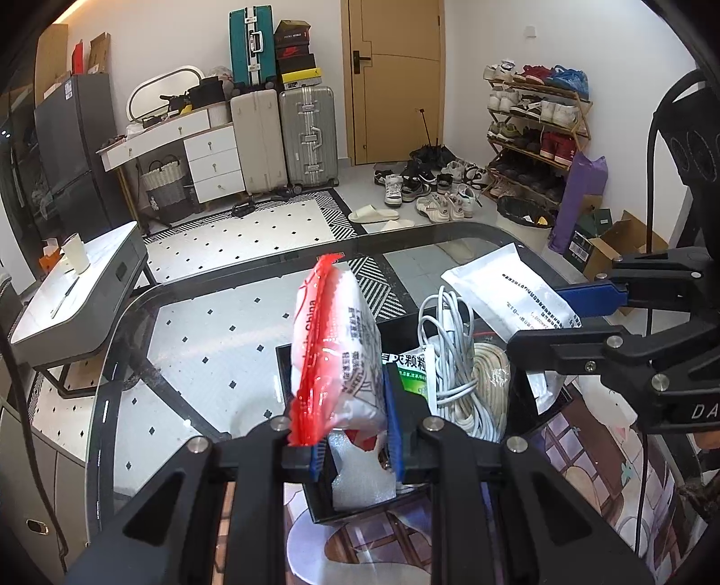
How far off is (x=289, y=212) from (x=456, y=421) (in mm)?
1545

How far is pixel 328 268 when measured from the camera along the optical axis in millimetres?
89

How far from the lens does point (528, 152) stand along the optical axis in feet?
3.846

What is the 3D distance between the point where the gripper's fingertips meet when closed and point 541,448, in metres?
0.187

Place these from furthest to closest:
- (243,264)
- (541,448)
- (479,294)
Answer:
(243,264) > (541,448) > (479,294)

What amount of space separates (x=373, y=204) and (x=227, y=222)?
0.875 meters

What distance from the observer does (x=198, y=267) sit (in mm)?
1142

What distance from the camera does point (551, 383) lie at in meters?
0.093

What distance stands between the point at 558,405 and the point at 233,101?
6.056 ft

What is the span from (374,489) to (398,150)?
2502 mm

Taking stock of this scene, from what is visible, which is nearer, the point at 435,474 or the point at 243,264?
the point at 435,474

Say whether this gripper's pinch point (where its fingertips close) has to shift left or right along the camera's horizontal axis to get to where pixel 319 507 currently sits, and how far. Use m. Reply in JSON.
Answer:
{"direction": "left", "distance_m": 0.019}

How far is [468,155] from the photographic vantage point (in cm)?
194.9

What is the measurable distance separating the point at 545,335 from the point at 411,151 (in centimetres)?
251.5

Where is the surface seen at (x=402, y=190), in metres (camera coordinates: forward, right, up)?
(1.526, 0.259, 0.637)

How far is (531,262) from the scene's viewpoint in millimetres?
395

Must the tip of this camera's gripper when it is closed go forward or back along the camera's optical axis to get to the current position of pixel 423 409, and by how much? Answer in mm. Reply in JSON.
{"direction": "back", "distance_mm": 44}

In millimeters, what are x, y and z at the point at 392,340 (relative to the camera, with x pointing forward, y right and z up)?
(206, 25, -32)

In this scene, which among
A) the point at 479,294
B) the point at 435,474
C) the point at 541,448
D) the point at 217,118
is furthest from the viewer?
the point at 217,118

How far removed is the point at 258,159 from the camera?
150.8cm

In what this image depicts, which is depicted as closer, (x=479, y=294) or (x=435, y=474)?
(x=435, y=474)

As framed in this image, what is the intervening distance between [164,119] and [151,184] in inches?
18.23

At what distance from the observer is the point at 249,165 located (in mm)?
1517

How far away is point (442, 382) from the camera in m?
0.165

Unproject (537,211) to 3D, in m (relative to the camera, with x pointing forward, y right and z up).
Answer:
(0.881, 0.700, 0.342)

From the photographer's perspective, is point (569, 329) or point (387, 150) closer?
point (569, 329)

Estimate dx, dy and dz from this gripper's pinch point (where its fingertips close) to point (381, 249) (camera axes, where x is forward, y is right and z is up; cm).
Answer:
(30.6, 3.7, 11.4)
